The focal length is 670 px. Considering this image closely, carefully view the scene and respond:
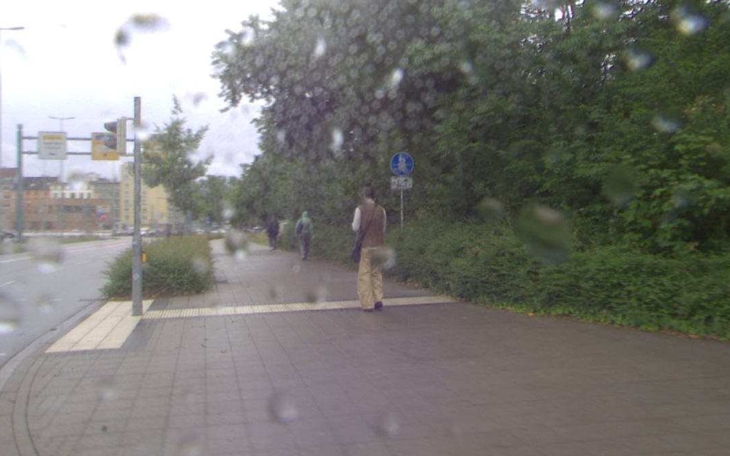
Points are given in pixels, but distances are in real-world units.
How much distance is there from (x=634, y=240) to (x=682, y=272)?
3.00ft

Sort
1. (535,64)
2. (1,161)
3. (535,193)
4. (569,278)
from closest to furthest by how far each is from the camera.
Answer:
(569,278) → (535,193) → (535,64) → (1,161)

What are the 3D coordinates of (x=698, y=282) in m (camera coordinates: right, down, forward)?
(3.87, 0.61, 8.24)

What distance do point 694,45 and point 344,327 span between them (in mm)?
6392

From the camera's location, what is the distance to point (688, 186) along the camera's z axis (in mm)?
9052

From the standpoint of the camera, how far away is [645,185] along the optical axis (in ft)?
30.7

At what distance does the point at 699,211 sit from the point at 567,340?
242 cm

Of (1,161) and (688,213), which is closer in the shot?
(688,213)

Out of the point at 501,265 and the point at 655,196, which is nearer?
the point at 655,196

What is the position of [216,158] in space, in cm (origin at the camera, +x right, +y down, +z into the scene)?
(-551, -245, 2416)

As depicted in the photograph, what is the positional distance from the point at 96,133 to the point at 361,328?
3807cm

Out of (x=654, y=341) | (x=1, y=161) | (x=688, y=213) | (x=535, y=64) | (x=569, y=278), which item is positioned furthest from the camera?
(x=1, y=161)

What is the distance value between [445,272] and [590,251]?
2.81 m

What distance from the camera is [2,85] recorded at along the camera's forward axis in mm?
35833

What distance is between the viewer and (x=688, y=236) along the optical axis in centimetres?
907

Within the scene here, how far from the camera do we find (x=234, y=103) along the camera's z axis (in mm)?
33990

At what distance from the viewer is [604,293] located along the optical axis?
29.9ft

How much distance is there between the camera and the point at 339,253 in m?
21.6

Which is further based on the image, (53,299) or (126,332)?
(53,299)

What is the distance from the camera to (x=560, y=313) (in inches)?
380

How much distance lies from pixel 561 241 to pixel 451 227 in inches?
189

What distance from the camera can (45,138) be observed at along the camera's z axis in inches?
1619

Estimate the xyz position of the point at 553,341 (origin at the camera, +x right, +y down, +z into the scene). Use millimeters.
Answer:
(2125, 1241, 7896)
